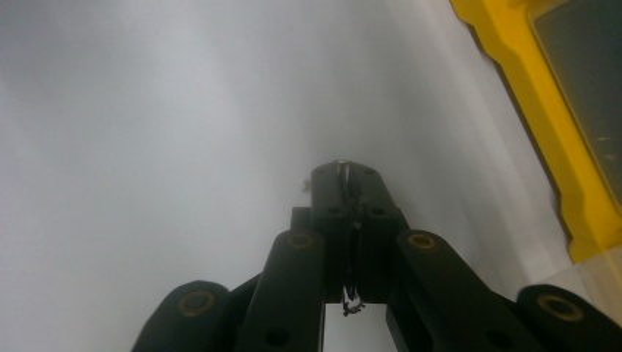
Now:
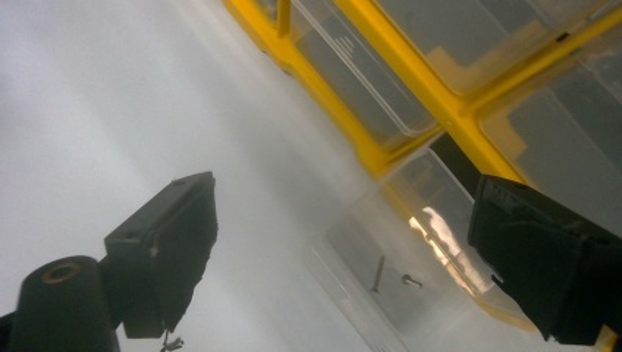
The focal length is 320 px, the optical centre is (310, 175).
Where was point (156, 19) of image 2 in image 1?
out of view
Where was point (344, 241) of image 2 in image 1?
hidden
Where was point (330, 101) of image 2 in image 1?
[560, 124]
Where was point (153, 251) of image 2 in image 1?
on the gripper
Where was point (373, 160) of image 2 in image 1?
[599, 226]
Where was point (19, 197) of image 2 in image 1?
[110, 156]
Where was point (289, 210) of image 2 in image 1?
hidden
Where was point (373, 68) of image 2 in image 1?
out of view
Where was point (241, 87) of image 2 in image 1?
[419, 67]
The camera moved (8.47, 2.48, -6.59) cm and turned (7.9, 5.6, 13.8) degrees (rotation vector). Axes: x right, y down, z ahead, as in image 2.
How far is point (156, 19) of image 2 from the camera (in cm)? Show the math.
Match in image 1: out of view, so can't triangulate
Depth by eye: about 25.5 cm
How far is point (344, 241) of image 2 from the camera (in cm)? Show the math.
Match in image 1: hidden, so can't triangulate
Depth by eye: about 24.4 cm
